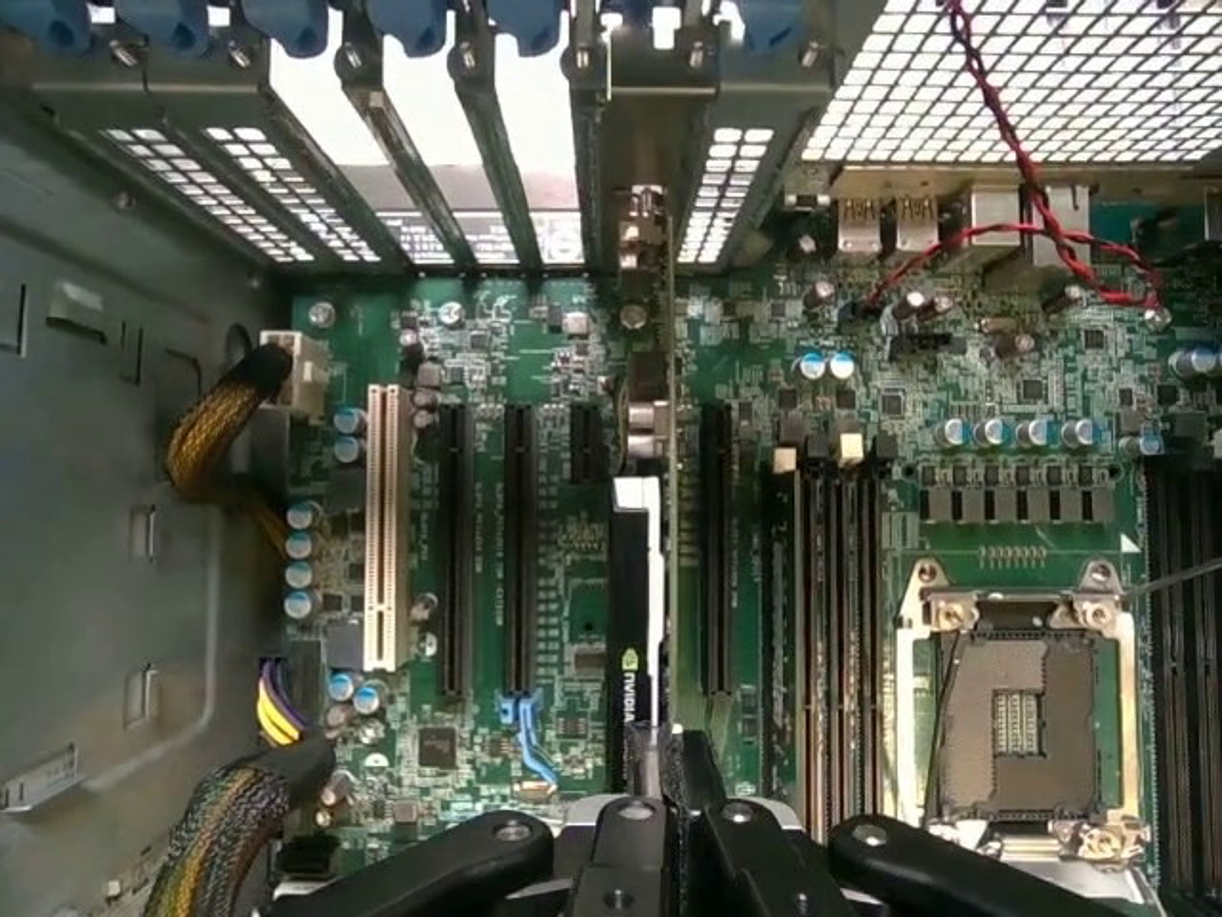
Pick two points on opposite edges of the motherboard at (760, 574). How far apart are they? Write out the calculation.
True size ≈ 26.2 cm
Endpoints: (289, 555), (1122, 590)
Size in pixels = √((1122 - 289)² + (590 - 555)²) = 834 px
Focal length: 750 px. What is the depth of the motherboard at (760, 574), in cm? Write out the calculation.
Depth = focal length × true size / size in pixels = 750 × 26.2 / 834 = 23.6 cm
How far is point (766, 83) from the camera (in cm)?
13.3
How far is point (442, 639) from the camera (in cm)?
23.5
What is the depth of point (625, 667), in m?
0.168
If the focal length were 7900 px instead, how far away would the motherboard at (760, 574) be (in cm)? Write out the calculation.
Depth = focal length × true size / size in pixels = 7900 × 26.2 / 834 = 248.2 cm
